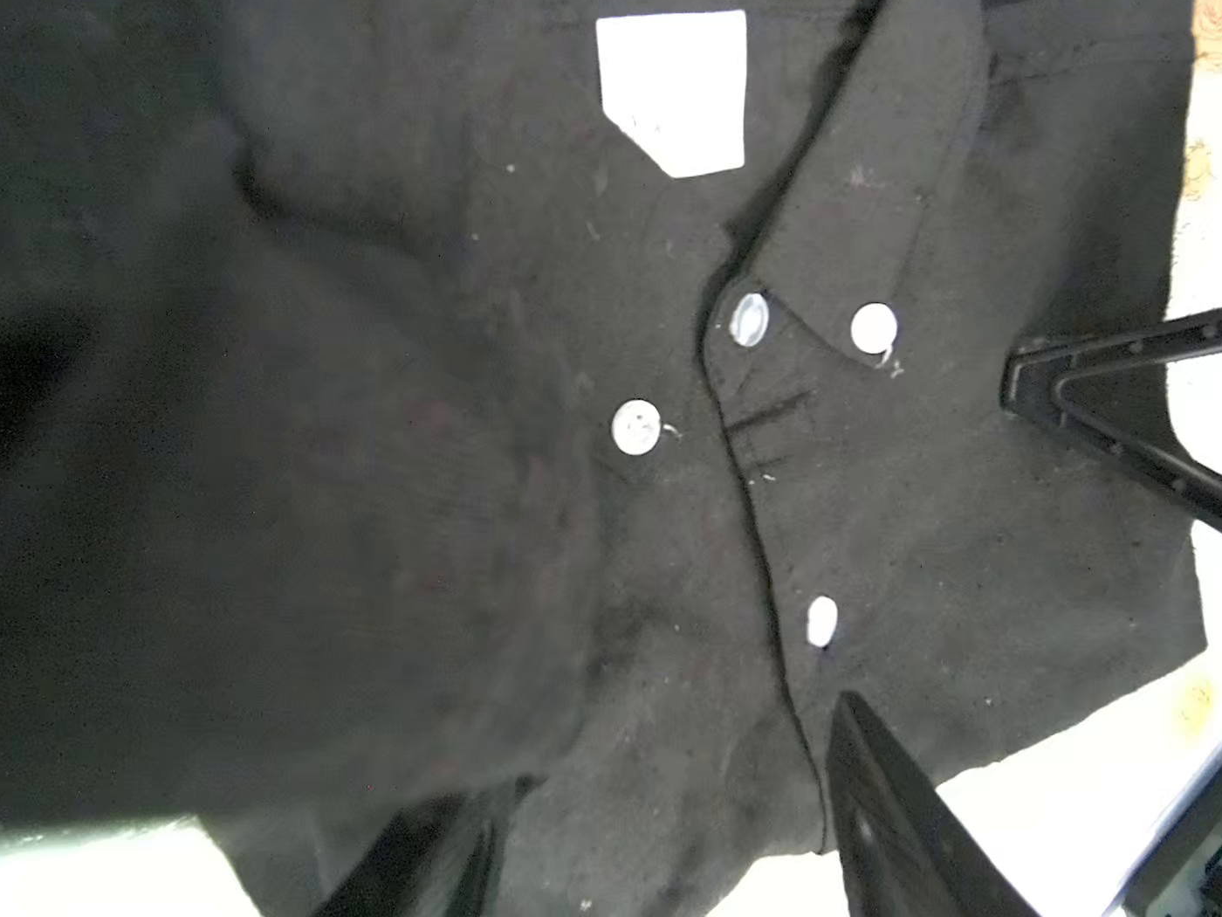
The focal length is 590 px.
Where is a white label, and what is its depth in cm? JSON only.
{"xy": [674, 91], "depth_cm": 12.6}
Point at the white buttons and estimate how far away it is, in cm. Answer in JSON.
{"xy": [635, 427], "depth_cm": 13.4}
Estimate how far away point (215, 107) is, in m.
0.098
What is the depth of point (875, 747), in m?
0.080
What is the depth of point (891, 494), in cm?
15.7
